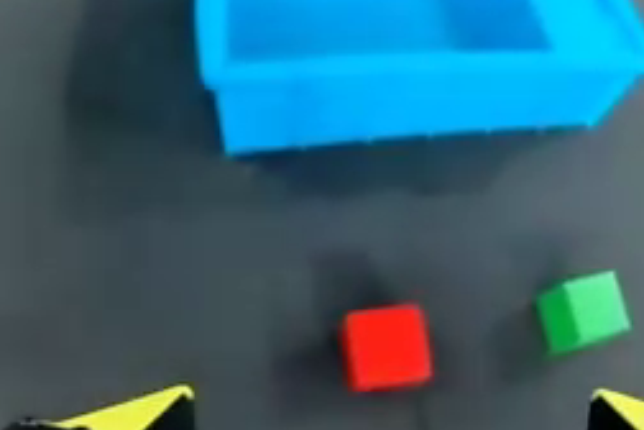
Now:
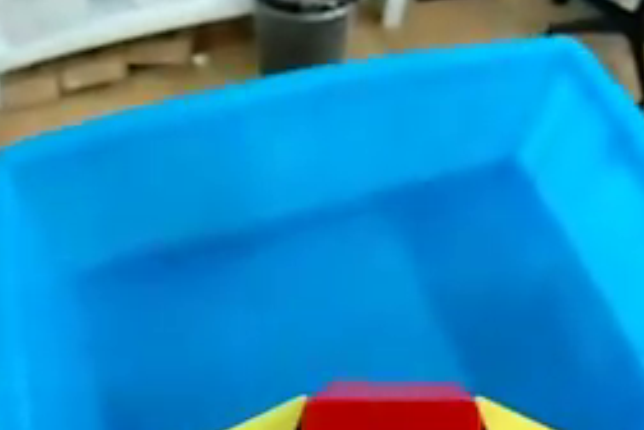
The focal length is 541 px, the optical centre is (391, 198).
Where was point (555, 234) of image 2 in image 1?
[525, 0]
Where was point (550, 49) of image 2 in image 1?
out of view
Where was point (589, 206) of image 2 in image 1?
out of view
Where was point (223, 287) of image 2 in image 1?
out of view
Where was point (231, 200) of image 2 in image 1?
out of view
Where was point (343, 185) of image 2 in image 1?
out of view
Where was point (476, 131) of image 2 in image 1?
out of view
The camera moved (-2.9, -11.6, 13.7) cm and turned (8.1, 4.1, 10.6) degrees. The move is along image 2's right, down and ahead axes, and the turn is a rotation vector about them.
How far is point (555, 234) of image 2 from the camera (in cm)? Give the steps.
Match in image 1: (525, 0)
Lens distortion: too large to triangulate
Depth by eye: about 23.7 cm
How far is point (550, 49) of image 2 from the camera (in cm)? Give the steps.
Match in image 1: out of view, so can't triangulate
Depth by eye: about 20.2 cm
